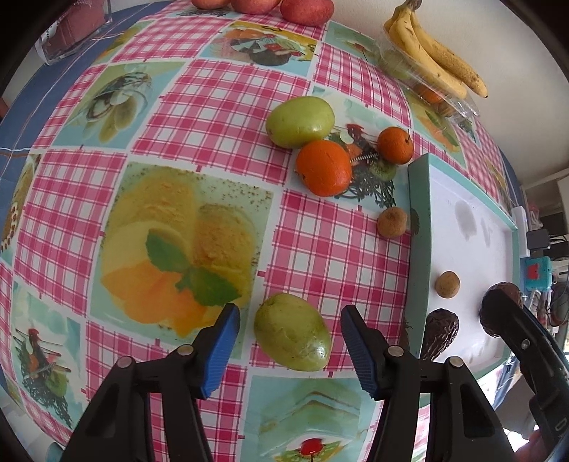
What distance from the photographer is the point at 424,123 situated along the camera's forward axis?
0.677 ft

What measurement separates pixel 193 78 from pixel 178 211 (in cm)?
13.4

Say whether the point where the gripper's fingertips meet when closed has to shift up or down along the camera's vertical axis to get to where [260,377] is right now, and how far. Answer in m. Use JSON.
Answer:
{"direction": "down", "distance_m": 0.051}

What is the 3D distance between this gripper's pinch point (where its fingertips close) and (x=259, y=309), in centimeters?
2.1

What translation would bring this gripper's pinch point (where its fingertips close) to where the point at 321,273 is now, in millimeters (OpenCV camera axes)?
(23, -19, 20)

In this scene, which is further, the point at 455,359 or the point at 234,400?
the point at 234,400

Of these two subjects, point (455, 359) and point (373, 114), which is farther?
point (373, 114)

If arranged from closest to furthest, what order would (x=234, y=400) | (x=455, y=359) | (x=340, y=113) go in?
(x=455, y=359) < (x=234, y=400) < (x=340, y=113)

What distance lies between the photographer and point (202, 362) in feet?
0.235

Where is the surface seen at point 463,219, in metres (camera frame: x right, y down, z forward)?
(0.216, -0.038, 0.204)

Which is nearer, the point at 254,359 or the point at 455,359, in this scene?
the point at 455,359

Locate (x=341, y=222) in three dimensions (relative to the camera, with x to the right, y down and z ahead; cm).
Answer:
(4.0, -2.1, 15.9)

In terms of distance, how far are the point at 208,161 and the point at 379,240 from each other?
0.145m

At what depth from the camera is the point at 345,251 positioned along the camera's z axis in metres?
0.157

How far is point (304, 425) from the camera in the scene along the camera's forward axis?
5.11 inches

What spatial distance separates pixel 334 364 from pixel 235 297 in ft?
0.288

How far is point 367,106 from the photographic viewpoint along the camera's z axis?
0.182 metres

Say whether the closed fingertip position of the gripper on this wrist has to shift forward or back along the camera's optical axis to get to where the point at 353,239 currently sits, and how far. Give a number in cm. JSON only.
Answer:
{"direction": "forward", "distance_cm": 3.0}

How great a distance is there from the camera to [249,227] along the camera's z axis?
0.141 m

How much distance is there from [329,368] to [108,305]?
16.5 cm

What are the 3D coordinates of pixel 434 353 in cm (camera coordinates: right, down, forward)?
(12.6, 8.9, 14.2)

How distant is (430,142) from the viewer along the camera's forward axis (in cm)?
20.1

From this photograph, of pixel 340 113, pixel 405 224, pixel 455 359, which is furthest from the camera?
pixel 340 113

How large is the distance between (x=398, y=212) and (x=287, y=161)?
9.3 centimetres

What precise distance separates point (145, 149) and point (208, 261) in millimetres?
100

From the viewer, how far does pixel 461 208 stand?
0.676 feet

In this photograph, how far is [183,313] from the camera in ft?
0.403
